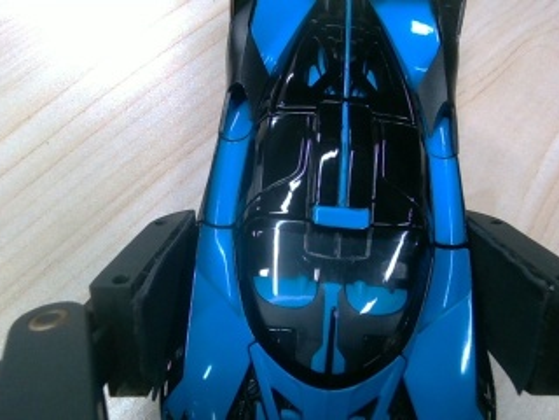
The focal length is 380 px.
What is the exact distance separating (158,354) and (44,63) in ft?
0.40

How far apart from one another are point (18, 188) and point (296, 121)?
9.5 cm

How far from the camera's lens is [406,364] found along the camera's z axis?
68 mm

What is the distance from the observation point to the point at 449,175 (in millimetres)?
80

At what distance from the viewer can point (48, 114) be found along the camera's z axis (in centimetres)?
13.0

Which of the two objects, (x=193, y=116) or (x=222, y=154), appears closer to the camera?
(x=222, y=154)

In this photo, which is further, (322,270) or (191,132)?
(191,132)

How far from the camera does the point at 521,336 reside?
6.6 centimetres

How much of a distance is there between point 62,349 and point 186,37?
0.12 metres

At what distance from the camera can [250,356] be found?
2.74 inches

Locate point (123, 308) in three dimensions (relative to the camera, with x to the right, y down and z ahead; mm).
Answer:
(-26, 16, 62)

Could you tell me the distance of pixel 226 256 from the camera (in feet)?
0.25

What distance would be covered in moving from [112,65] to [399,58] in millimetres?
105

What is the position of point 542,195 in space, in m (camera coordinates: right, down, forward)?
(0.084, -0.005, 0.118)

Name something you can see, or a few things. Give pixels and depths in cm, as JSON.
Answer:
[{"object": "car", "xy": [339, 158], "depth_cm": 7.4}]

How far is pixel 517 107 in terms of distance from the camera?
0.13m

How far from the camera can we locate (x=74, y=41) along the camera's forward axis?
14.3 centimetres

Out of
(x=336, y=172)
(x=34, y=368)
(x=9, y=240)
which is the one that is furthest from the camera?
(x=9, y=240)
